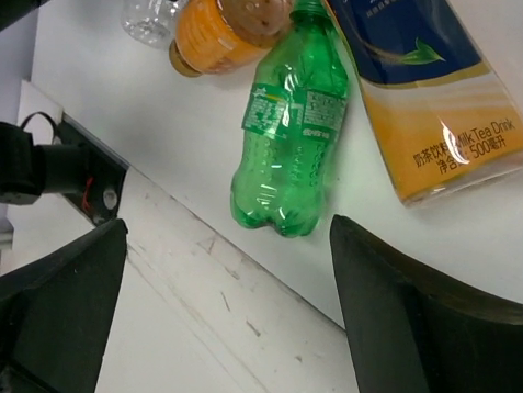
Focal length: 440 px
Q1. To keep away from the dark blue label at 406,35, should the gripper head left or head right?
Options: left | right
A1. left

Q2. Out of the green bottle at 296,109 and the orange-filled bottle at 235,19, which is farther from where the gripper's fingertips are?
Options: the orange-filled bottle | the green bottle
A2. the orange-filled bottle

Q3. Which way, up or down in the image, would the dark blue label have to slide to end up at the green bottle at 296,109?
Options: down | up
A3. down

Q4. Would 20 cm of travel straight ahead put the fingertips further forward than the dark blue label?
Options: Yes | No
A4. Yes

